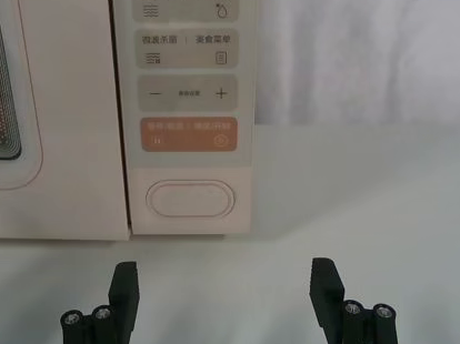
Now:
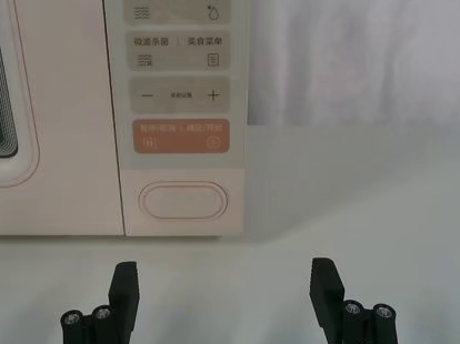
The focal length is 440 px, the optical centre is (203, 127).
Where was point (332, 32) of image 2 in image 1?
[337, 32]
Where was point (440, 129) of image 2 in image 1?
[445, 128]
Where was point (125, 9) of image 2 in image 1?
[133, 7]
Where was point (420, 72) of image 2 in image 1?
[425, 72]
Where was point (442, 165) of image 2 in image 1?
[448, 165]
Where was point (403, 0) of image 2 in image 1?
out of view
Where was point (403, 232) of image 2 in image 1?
[410, 231]
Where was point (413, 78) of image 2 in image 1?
[418, 77]
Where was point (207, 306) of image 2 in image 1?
[214, 305]
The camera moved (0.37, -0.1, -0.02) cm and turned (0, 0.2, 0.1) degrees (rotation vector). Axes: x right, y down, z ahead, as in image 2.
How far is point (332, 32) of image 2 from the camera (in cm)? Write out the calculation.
In image 1: (337, 32)
Lens distortion: small
Corrected for the turn = (337, 32) rotated by (0, -0.2, -0.1) degrees = (335, 32)
Disparity in x = 335 - 332 = 3 px, too small to triangulate
Estimated depth ~ 54.2 cm
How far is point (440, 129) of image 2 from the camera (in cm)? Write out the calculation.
In image 1: (445, 128)
Lens distortion: small
Corrected for the turn = (445, 128) rotated by (0, -0.2, -0.1) degrees = (443, 128)
Disparity in x = 443 - 440 = 3 px, too small to triangulate
Estimated depth ~ 49.6 cm
